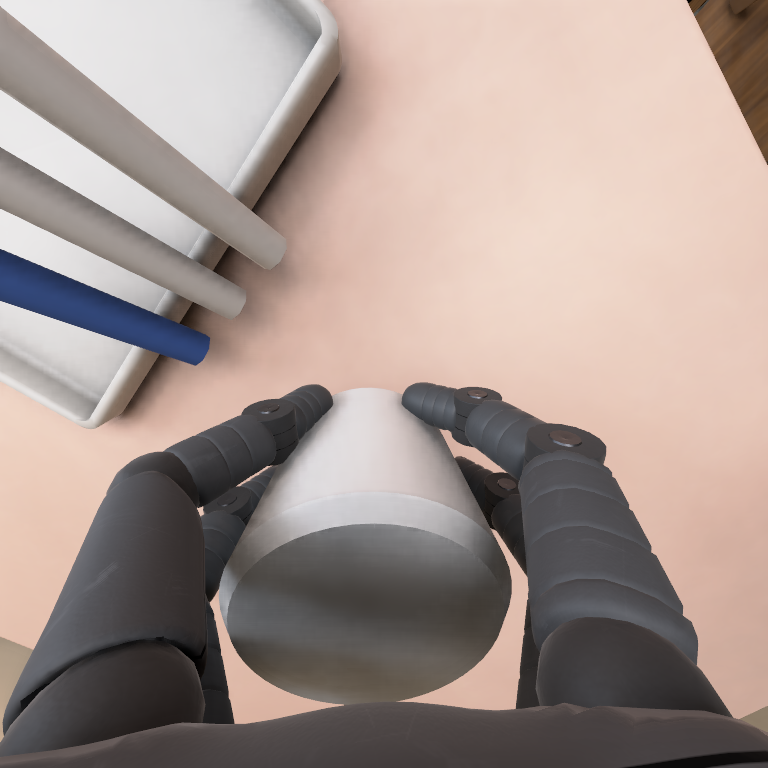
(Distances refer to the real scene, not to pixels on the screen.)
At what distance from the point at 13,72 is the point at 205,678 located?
18.5cm

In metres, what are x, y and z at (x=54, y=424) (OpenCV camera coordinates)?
(-0.270, 0.033, 0.258)

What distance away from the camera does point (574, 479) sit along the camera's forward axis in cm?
6.2

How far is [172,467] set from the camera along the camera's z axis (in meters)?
0.07

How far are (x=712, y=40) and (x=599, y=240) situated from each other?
1264 millimetres

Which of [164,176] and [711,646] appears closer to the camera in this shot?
[164,176]

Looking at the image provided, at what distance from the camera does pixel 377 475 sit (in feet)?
0.25

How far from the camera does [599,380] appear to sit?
0.26 metres

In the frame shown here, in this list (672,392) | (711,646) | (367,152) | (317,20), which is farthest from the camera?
(711,646)

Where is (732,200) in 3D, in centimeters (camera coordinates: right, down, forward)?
(24.2, -12.7, 21.9)

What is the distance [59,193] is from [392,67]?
185 mm

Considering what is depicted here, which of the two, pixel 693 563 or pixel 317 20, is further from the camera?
pixel 693 563

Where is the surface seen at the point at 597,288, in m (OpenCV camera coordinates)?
(0.160, -0.072, 0.236)

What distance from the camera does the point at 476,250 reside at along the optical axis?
8.81 inches

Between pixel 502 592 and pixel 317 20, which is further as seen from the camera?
pixel 317 20

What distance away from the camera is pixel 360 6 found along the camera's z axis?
17.7cm

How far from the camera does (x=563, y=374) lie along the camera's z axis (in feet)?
0.85

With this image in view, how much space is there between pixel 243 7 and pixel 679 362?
381mm

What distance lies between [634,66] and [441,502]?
0.936 ft

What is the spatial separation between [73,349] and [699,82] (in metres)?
0.45

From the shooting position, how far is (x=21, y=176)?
11.8 cm

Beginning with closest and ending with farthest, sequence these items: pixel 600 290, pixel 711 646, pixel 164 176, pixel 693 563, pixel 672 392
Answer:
pixel 164 176 → pixel 600 290 → pixel 672 392 → pixel 693 563 → pixel 711 646

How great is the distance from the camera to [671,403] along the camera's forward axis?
10.76 inches
